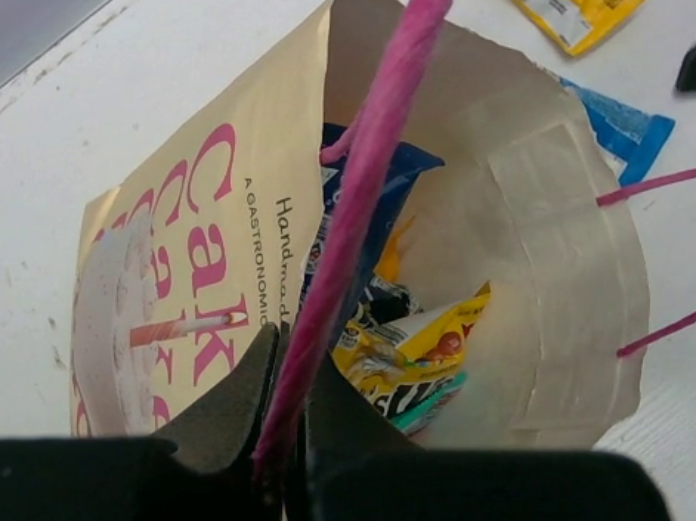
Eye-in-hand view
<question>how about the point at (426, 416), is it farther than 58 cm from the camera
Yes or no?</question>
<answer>No.</answer>
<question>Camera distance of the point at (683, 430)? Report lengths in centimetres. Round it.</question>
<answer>38 cm.</answer>
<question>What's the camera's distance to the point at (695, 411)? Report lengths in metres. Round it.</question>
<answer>0.38 m.</answer>
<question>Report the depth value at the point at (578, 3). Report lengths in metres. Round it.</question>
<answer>0.43 m.</answer>
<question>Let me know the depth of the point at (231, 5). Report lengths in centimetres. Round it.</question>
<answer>48 cm.</answer>
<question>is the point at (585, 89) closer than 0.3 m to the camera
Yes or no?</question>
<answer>No.</answer>
